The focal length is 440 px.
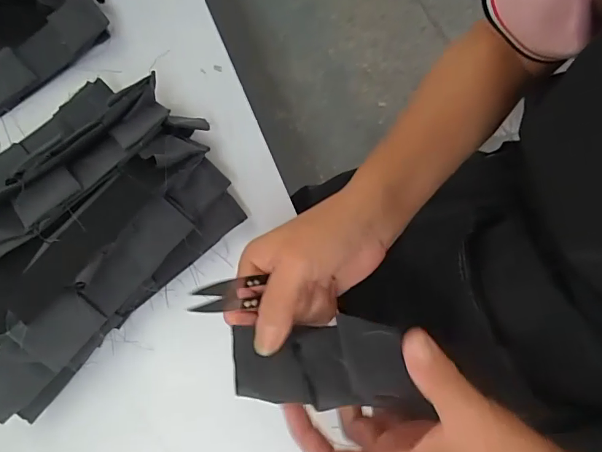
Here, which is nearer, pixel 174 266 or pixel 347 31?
pixel 174 266

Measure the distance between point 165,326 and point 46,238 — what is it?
0.120 meters

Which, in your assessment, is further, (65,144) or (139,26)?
(139,26)

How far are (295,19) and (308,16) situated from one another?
41mm

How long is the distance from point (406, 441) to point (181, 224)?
0.225 m

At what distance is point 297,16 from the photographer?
1.393 meters

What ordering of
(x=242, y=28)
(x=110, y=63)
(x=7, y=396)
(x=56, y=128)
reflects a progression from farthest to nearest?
(x=242, y=28), (x=110, y=63), (x=56, y=128), (x=7, y=396)

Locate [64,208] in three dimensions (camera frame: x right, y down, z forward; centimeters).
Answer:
(-19.1, -1.4, 34.3)

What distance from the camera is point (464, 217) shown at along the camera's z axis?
39.9cm

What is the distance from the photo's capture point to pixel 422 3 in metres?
1.526

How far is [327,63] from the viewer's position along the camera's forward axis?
4.688 feet

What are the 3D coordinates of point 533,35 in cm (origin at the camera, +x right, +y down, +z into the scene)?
(14.9, -12.3, 30.3)

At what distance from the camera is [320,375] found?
0.235 metres

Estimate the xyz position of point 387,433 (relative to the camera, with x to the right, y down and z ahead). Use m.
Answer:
(0.048, 0.117, 0.258)

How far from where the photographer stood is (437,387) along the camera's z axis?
0.703 feet

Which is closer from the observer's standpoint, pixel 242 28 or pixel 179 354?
pixel 179 354

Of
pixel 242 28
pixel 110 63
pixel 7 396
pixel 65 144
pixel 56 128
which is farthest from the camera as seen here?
pixel 242 28

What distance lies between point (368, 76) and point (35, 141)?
121.0 centimetres

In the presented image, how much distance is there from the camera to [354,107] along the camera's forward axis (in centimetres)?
146.6

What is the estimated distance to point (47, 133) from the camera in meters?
0.405

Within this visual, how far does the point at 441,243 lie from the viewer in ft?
1.358

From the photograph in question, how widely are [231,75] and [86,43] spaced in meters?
0.153

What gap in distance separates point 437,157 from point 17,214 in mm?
329
